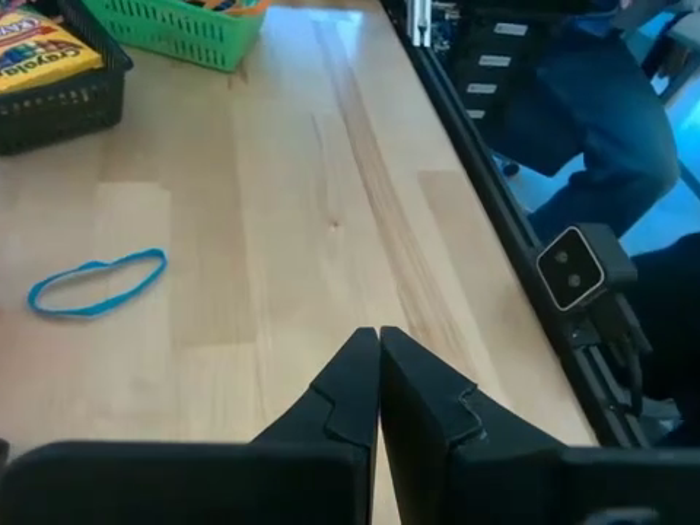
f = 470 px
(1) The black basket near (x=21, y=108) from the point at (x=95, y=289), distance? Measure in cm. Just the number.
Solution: 13.0
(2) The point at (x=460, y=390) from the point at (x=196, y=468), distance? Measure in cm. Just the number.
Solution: 4.9
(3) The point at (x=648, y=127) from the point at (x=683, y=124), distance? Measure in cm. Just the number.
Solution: 173.2
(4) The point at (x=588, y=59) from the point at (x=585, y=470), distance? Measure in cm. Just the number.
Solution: 108.9
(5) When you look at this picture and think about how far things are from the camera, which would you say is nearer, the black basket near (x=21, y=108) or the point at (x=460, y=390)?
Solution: point at (x=460, y=390)
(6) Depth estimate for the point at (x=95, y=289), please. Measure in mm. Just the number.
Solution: 266
